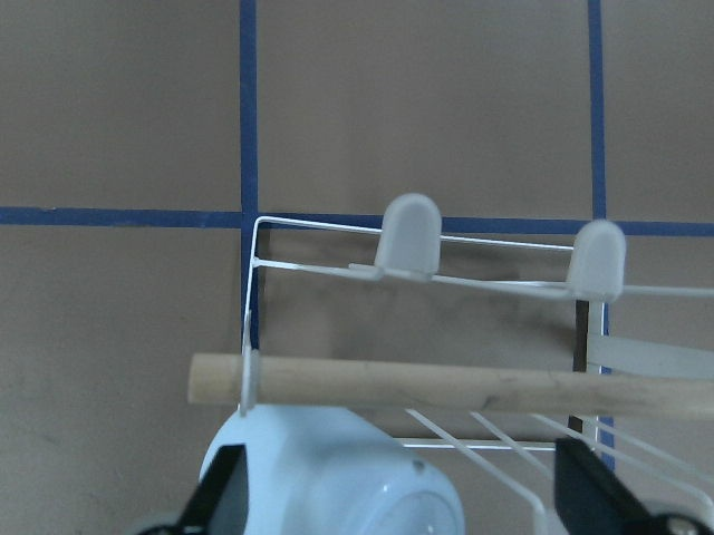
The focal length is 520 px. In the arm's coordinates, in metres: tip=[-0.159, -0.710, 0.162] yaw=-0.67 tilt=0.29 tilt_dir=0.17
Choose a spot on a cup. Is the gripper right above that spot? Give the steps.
Cup: at (335, 479)
Where the gripper would land: (369, 427)
Gap right in the image ≈ -0.016 m
Gap up in the image ≈ -0.013 m
Image right, in the arm's axes = (cos(yaw), sin(yaw)) = (cos(-0.67), sin(-0.67)) = (0.784, -0.621)
Image up, in the arm's axes = (-sin(yaw), cos(yaw)) = (0.621, 0.784)
Move = gap right × image right + gap up × image up = -0.016 × (0.784, -0.621) + (-0.013) × (0.621, 0.784) = (-0.021, 0.000) m
New position = tip + move = (-0.159, -0.710) + (-0.021, 0.000) = (-0.180, -0.710) m
Distance to move = √((-0.021)² + 0.000²) = 0.021 m
Lined up (within 0.02 m)? 0.021 ≥ 0.02, so no
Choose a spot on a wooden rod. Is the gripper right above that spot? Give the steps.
Wooden rod: at (446, 385)
Where the gripper would land: (369, 427)
Gap right in the image ≈ 0.011 m
Gap up in the image ≈ 0.023 m
Image right, in the arm's axes = (cos(yaw), sin(yaw)) = (cos(-0.67), sin(-0.67)) = (0.784, -0.621)
Image up, in the arm's axes = (-sin(yaw), cos(yaw)) = (0.621, 0.784)
Move = gap right × image right + gap up × image up = 0.011 × (0.784, -0.621) + 0.023 × (0.621, 0.784) = (0.023, 0.011) m
New position = tip + move = (-0.159, -0.710) + (0.023, 0.011) = (-0.136, -0.699) m
Distance to move = √(0.023² + 0.011²) = 0.025 m
Lined up (within 0.02 m)? 0.025 ≥ 0.02, so no
